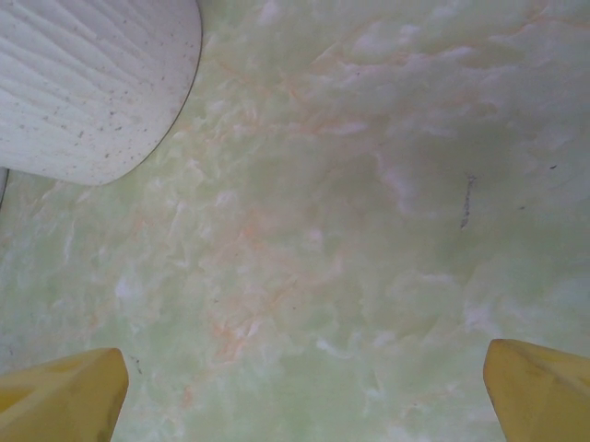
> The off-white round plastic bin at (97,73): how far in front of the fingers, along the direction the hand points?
0.18 meters.
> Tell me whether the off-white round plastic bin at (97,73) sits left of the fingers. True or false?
True.
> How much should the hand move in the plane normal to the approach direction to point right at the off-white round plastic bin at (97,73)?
Left 0.13 meters, then up 0.06 meters.
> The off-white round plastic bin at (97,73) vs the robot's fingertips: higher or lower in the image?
Higher.
